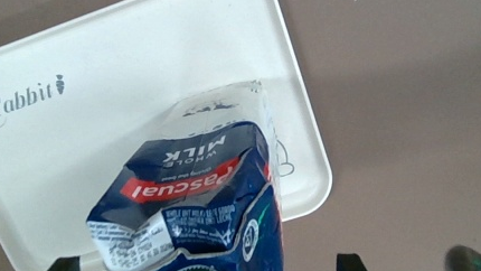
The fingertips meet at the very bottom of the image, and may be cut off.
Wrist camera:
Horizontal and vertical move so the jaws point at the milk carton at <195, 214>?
Left by 0.4 cm, up by 2.3 cm
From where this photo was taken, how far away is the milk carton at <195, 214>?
15.0 cm
